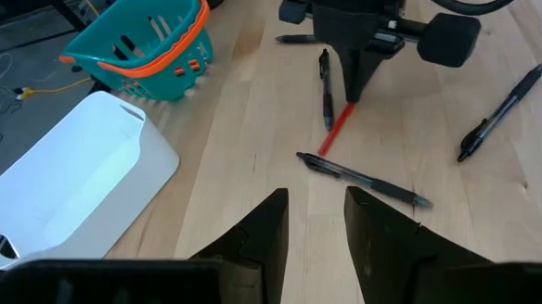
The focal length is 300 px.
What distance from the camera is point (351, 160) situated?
30.8 cm

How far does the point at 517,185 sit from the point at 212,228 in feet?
0.930

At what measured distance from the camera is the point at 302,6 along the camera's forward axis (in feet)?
0.980

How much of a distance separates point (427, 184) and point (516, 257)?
83 millimetres

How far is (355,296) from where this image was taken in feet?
0.782

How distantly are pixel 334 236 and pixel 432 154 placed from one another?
12.3 centimetres

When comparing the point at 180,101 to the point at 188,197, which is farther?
the point at 180,101

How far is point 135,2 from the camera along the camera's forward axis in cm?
52.0

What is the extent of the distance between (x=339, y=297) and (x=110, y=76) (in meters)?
0.427

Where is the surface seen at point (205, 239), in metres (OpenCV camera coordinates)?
(-0.068, 0.091, 0.315)

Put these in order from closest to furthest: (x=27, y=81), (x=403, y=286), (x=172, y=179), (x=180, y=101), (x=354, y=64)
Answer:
(x=403, y=286), (x=354, y=64), (x=172, y=179), (x=180, y=101), (x=27, y=81)

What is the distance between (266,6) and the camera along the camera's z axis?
54.0 cm

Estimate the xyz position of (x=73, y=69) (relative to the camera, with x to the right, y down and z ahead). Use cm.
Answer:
(-184.7, -77.0, 287.2)

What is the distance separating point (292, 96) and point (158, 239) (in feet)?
0.767

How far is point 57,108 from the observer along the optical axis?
2.562 meters

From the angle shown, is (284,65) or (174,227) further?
(284,65)

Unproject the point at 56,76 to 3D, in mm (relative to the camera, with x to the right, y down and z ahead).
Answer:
(-2042, -720, 2919)

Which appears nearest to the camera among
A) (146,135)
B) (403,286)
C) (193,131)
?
(403,286)

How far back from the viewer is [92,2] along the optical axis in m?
3.307

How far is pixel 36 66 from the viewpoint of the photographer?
321.3 centimetres

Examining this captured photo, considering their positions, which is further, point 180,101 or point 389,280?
point 180,101

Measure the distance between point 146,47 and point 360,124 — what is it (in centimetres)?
45.7

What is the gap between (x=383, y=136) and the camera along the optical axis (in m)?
0.311
